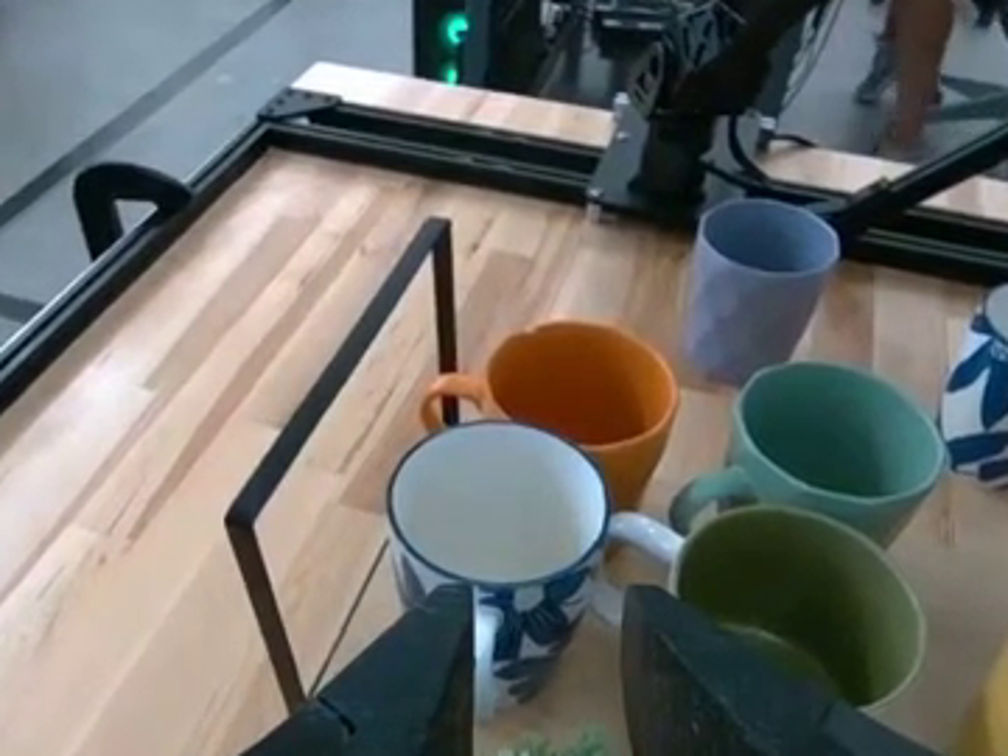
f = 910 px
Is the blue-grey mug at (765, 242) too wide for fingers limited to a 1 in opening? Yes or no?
Yes
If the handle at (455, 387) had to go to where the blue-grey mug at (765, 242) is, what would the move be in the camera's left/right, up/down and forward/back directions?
8.1 in right, then 4.5 in up, then 7.3 in forward
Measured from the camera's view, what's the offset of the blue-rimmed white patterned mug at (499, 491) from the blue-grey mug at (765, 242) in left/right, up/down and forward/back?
7.3 in left, then 6.4 in down, then 9.8 in back
